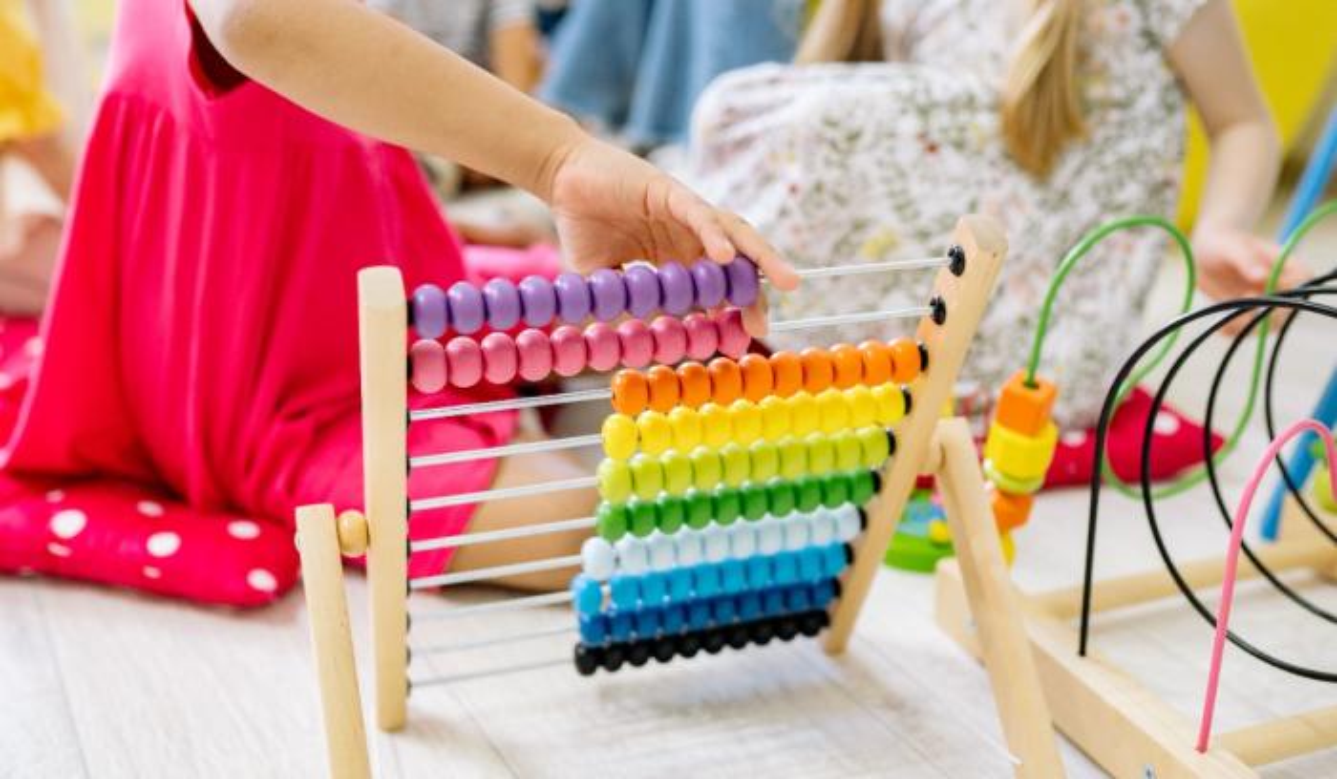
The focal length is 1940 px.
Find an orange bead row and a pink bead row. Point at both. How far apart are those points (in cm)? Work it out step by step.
Orange bead row: pixel (766, 377), depth ~ 97.6 cm
Pink bead row: pixel (573, 348), depth ~ 92.8 cm
Difference across the image ~ 9.5 cm
Depth difference = 97.6 - 92.8 = 4.8 cm
Distance = sqrt(difference across the image**2 + depth difference**2) = sqrt(9.5**2 + 4.8**2) = 10.6 cm
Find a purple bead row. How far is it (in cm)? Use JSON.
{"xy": [581, 298], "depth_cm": 90.0}
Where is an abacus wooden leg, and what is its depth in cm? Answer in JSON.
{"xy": [384, 482], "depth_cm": 90.9}
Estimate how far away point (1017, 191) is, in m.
1.398
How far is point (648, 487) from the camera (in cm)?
100.0
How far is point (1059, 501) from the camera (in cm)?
135.3
